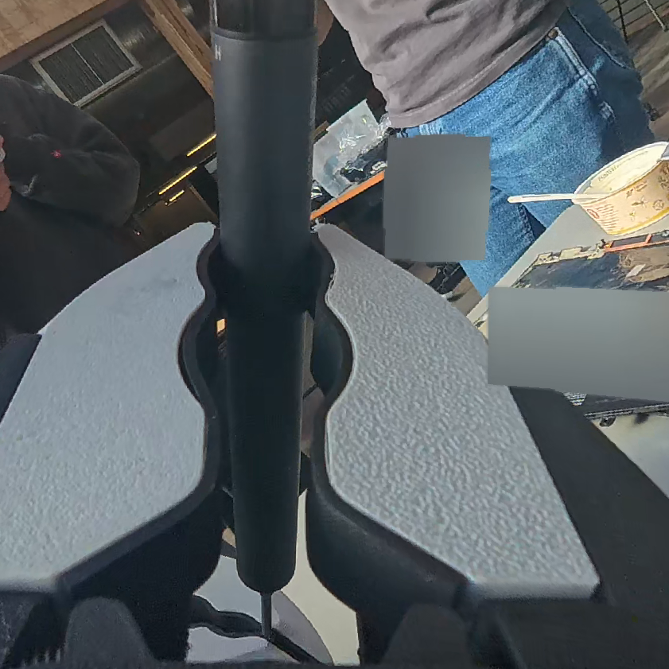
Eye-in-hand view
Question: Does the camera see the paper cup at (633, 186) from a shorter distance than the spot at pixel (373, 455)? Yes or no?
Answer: No

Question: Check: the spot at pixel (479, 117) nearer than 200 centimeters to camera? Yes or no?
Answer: Yes

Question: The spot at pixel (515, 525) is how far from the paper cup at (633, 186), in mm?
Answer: Approximately 595 millimeters

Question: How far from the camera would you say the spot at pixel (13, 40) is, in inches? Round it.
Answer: Approximately 159 inches

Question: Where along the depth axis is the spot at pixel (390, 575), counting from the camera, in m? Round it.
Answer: Approximately 0.07 meters

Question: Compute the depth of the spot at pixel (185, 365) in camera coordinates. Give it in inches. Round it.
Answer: Approximately 3 inches

